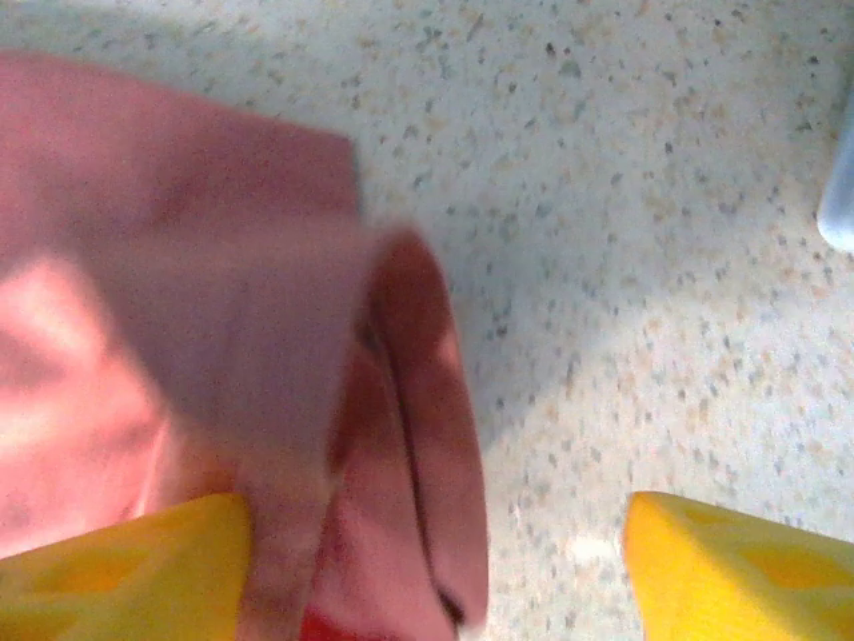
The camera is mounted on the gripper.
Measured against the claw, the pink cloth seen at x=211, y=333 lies left.
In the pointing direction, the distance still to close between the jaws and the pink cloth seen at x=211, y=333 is 0.023 m.
